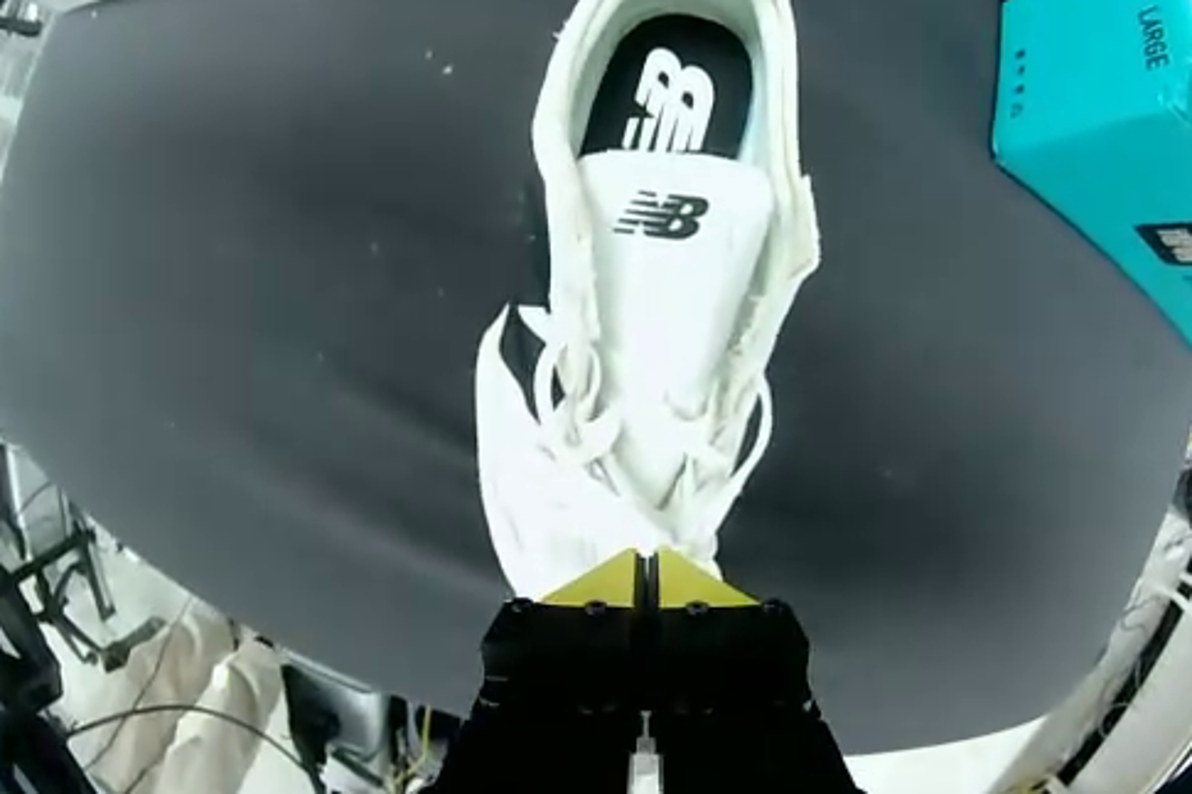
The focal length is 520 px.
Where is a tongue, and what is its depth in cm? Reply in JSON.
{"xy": [682, 222], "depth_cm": 12.6}
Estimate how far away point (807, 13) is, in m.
0.220
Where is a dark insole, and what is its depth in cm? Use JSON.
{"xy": [677, 79], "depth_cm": 17.8}
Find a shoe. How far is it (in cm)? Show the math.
Pixel: (623, 382)
Edges: (544, 221), (803, 282)
Size in pixels = √((803 − 544)² + (282 − 221)²) = 266 px
Physical size ≈ 6.7 cm
Distance = focal length × physical size ÷ size in pixels = 520 × 6.7 ÷ 266 = 13.1 cm
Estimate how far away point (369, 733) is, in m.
0.711
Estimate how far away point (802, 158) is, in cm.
23.0
